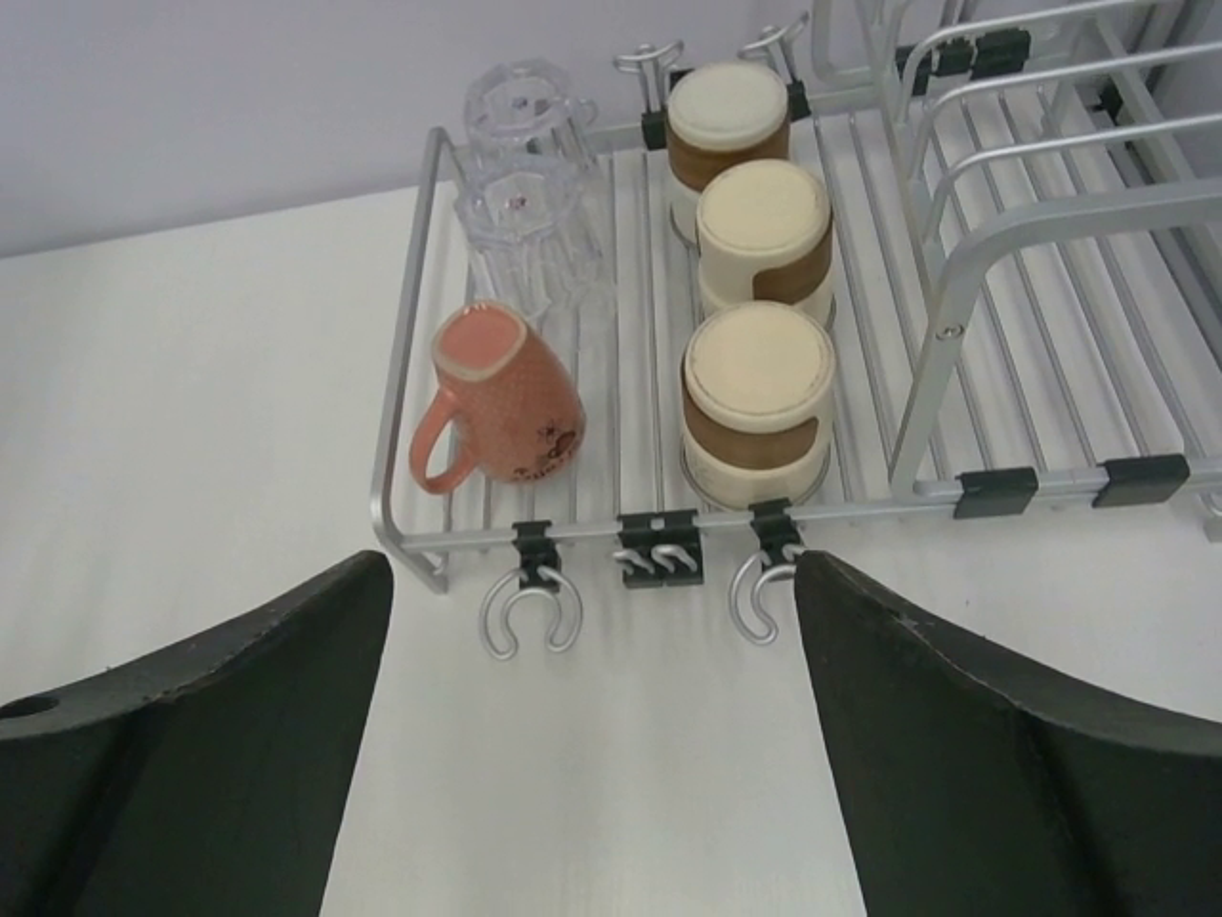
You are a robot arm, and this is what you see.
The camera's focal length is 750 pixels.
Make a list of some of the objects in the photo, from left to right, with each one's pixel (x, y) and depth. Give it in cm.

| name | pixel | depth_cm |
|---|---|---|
| clear drinking glass | [516, 107] | 43.1 |
| pink mug | [518, 413] | 36.1 |
| clear drinking glass | [535, 249] | 38.5 |
| white lidded jar | [722, 115] | 39.9 |
| white lidded jar | [758, 377] | 31.8 |
| white lidded jar | [764, 228] | 35.7 |
| white metal dish rack | [1028, 264] | 46.9 |

